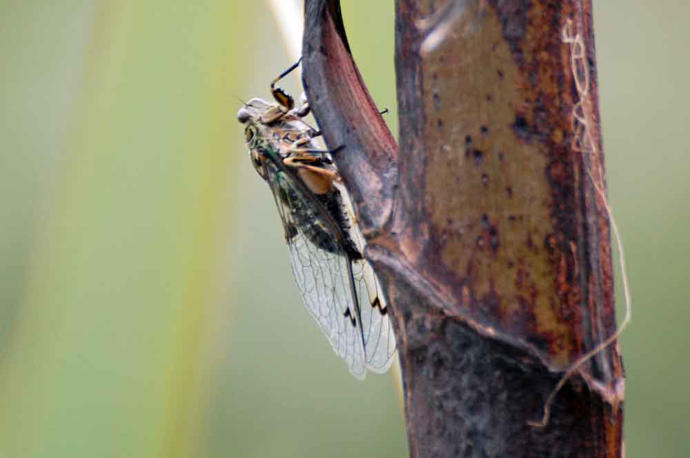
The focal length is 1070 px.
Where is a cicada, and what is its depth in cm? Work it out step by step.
Location: (320, 232)
Edge pixels: (270, 85), (375, 370)
Apparent span = √((375 - 270)² + (370 - 85)²) = 304 px
Physical span ≈ 3.0 cm
Depth = focal length · physical span / apparent span = 1070 · 3.0 / 304 = 10.6 cm
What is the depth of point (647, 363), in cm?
10.1
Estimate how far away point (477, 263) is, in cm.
6.2
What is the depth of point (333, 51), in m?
0.069
